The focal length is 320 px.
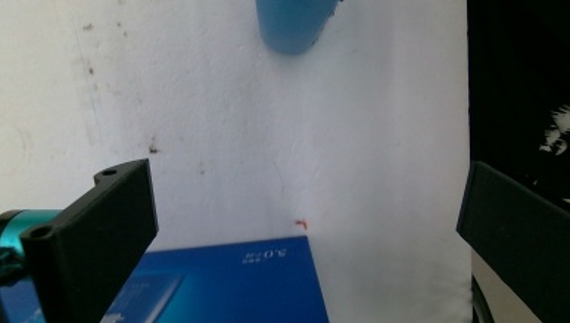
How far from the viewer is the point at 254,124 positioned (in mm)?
256

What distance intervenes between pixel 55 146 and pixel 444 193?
0.323 meters

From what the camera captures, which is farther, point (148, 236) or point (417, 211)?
point (417, 211)

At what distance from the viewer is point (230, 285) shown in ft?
0.672

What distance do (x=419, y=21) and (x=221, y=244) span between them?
239mm

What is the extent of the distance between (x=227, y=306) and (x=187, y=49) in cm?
18.4

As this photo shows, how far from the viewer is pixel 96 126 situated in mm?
250

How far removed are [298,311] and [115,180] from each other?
130 mm

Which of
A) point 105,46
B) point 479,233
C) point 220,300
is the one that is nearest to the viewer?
point 479,233

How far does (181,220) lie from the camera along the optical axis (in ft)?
0.873

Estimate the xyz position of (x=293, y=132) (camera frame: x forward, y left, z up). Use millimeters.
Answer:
(258, -7, 24)

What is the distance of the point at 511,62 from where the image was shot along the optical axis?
29.9 cm

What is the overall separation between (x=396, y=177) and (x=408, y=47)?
0.104m

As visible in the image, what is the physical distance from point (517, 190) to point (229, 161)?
0.208m

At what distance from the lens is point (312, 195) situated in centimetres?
26.7

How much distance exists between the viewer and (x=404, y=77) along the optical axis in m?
0.255

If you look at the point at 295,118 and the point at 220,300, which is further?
the point at 295,118

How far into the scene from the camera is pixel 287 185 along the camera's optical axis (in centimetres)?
26.5

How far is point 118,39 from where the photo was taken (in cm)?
24.0

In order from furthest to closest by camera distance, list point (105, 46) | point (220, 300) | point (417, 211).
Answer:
point (417, 211) → point (105, 46) → point (220, 300)

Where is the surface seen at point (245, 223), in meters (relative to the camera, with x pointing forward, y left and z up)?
(0.269, 0.034, -0.052)

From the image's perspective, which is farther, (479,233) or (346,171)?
(346,171)

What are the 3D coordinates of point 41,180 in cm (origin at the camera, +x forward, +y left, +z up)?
(25.5, 19.9, -1.6)
